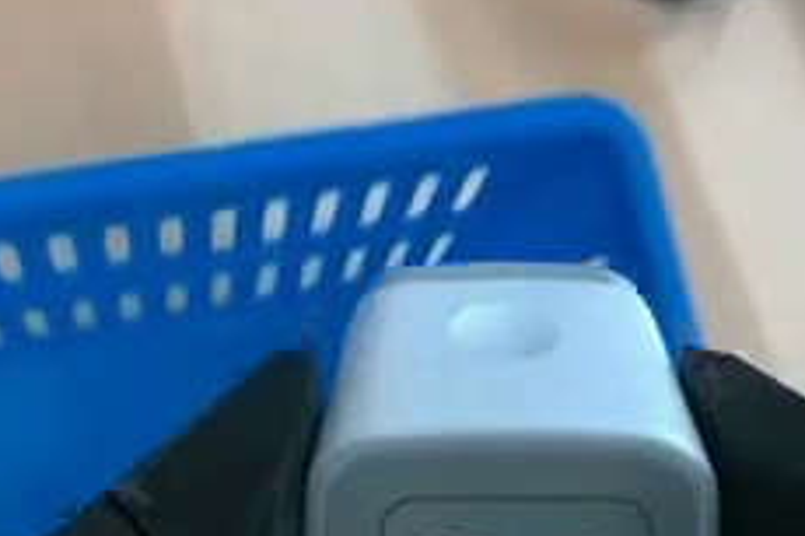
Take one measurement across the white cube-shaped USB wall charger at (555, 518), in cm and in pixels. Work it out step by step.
True span ≈ 2.9 cm
Opposite edges: (306, 518), (715, 518)
Apparent span = 715 - 306 = 409 px
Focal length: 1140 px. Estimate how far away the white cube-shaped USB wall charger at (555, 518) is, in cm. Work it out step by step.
Depth = focal length · true span / apparent span = 1140 · 2.9 / 409 = 8.1 cm
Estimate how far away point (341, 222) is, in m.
0.170
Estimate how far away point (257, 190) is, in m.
0.155
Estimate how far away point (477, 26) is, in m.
0.222
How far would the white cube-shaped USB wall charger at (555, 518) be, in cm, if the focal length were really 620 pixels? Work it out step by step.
Depth = focal length · true span / apparent span = 620 · 2.9 / 409 = 4.4 cm
